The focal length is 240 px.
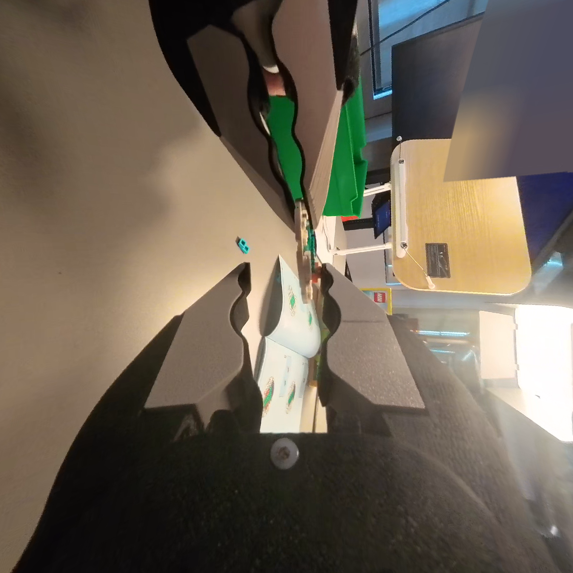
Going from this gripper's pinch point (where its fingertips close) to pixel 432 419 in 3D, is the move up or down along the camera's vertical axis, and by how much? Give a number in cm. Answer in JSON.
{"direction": "down", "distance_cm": 4.7}

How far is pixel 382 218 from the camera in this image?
64.09 inches

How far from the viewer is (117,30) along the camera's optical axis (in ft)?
0.468

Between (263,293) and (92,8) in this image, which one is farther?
(263,293)

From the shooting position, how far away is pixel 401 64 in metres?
1.020

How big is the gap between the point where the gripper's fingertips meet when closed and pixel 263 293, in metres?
0.149

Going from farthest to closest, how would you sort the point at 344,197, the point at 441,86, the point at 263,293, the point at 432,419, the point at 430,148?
the point at 441,86
the point at 430,148
the point at 344,197
the point at 263,293
the point at 432,419

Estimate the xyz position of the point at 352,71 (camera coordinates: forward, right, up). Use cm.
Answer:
(12.8, 3.5, 11.4)

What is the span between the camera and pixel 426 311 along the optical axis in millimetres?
4968

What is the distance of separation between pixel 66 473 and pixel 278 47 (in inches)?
6.33

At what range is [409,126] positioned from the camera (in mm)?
1202

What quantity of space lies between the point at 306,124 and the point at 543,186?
1.909 m

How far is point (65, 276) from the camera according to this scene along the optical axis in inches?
4.64

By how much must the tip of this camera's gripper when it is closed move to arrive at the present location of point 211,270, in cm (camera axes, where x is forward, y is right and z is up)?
(6.0, -6.6, 0.0)

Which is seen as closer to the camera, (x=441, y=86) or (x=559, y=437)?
(x=559, y=437)

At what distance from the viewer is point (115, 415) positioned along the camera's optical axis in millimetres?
61

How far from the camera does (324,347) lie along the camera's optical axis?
80 millimetres

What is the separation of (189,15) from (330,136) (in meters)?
0.081

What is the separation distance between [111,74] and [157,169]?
0.051 metres

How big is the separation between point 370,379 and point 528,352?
2.470 ft

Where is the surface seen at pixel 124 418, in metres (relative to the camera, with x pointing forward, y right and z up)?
(0.060, -0.041, -0.033)

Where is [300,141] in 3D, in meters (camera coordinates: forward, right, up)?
(0.117, 0.007, 0.071)

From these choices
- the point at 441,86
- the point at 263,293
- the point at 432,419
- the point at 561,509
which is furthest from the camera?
the point at 561,509

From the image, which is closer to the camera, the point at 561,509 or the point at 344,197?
the point at 344,197

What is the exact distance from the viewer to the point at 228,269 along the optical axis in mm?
234

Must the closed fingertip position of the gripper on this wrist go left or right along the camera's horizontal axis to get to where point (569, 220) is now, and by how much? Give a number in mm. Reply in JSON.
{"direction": "right", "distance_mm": 1701}

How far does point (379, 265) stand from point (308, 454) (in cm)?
507.8
